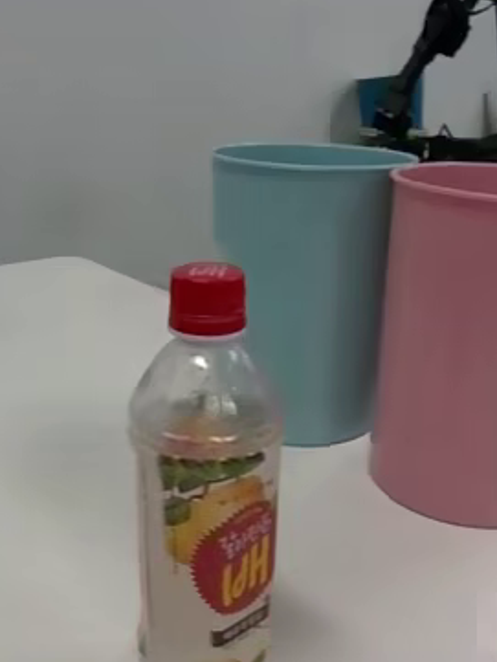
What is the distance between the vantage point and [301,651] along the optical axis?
369 millimetres

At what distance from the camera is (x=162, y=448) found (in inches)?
11.32

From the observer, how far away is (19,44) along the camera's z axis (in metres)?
1.550

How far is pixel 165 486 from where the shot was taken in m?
0.293

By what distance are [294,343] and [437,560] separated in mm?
194

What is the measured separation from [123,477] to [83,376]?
20.0cm

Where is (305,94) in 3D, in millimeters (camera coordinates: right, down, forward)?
(156, -644, 2078)

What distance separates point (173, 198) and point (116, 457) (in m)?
1.403

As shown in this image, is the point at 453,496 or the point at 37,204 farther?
the point at 37,204

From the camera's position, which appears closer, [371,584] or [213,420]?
[213,420]

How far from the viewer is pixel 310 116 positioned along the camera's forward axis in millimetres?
2109

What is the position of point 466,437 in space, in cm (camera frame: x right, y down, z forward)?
(14.2, 7.0, 46.7)

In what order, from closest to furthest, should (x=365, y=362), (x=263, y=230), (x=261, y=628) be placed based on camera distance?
(x=261, y=628) < (x=263, y=230) < (x=365, y=362)

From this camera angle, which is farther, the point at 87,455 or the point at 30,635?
the point at 87,455

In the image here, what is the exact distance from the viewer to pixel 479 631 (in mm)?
388

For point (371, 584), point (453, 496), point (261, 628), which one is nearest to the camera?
point (261, 628)

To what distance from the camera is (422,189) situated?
445 millimetres

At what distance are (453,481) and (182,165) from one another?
5.004 feet

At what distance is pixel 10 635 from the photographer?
0.372 metres

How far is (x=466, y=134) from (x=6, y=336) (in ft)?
7.037

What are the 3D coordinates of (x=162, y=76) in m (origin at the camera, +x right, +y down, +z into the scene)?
(-0.204, -0.596, 1.781)

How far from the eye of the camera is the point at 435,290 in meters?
0.453

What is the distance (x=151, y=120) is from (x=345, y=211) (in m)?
1.369
